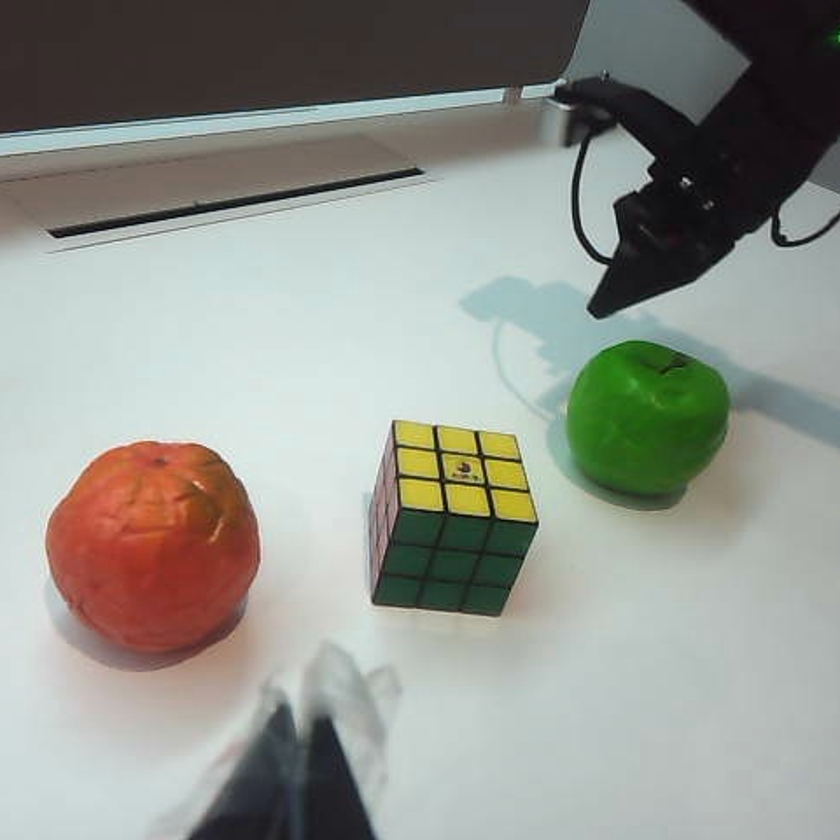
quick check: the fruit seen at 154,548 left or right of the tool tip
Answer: Left.
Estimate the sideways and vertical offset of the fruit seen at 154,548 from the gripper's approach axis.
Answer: 6.4 centimetres to the left, 8.3 centimetres down.
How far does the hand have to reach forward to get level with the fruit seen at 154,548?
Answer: 14.3 centimetres.
